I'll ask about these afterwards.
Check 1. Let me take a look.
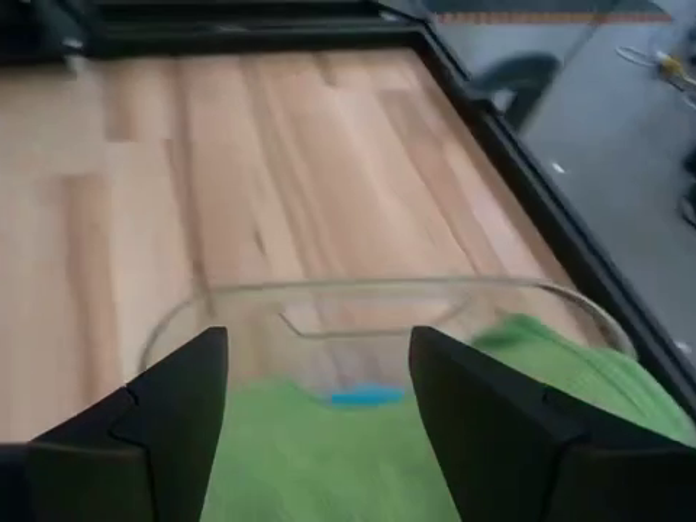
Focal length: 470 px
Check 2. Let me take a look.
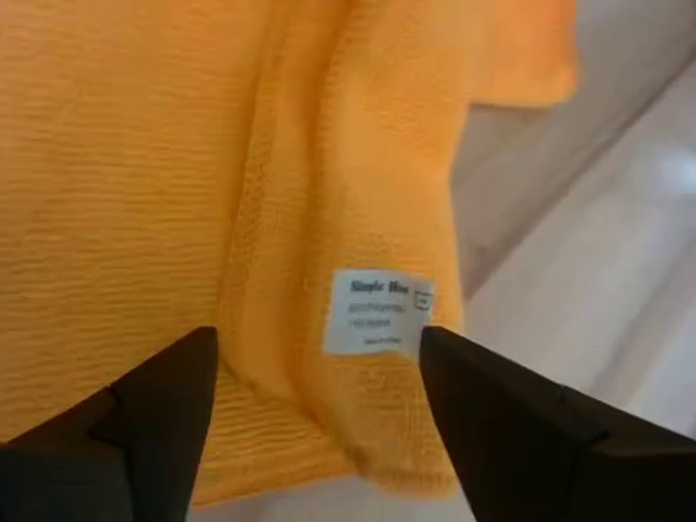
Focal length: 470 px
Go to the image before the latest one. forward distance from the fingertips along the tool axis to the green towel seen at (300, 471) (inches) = 2
